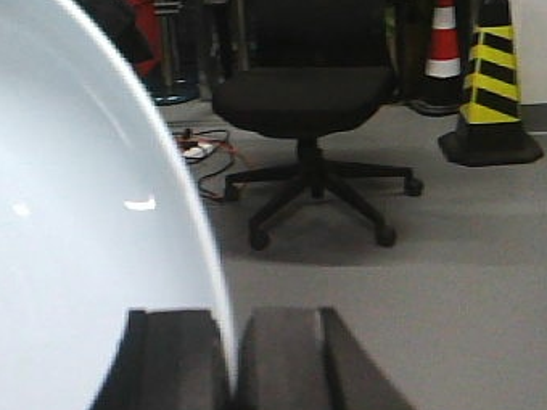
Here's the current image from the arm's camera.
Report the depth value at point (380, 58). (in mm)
Estimated at 2439 mm.
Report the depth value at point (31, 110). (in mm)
Estimated at 165 mm.
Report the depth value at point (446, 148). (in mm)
Estimated at 2904 mm.
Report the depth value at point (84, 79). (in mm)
Estimated at 157 mm.
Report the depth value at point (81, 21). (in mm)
Estimated at 148 mm.
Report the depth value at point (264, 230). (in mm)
Estimated at 2467 mm.
